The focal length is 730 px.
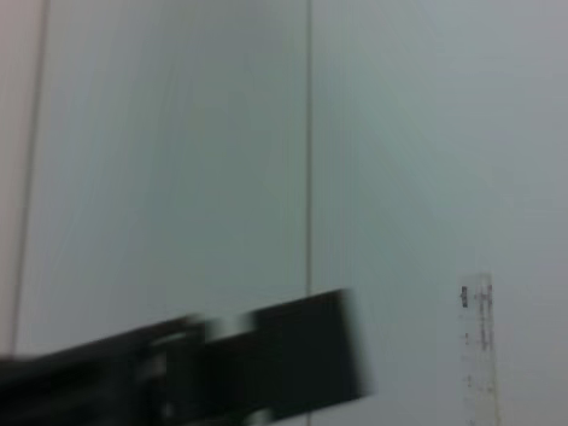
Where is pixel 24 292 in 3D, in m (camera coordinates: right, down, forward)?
(-0.282, 0.086, 0.806)

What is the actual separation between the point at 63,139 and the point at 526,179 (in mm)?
537

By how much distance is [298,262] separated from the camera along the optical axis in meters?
0.564

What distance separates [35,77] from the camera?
87.4 cm

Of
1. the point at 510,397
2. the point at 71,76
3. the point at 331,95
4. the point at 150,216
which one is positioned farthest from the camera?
the point at 71,76

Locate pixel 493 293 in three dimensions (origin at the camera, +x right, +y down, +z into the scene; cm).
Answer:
(13.0, 5.0, 45.6)

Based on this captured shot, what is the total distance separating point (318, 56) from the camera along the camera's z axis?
0.590 m

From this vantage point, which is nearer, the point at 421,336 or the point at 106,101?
the point at 421,336

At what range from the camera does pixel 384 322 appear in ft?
1.653

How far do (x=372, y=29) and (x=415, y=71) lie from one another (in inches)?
2.30

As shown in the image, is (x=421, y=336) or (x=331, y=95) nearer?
(x=421, y=336)

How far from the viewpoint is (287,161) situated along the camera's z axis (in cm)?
59.0

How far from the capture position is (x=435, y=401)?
46.8cm

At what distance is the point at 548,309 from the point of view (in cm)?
43.1

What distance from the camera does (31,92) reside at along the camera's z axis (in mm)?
868

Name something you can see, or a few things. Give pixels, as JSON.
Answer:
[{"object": "ruler", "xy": [478, 371]}]

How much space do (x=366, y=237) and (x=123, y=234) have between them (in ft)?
0.929

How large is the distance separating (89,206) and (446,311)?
1.384 ft
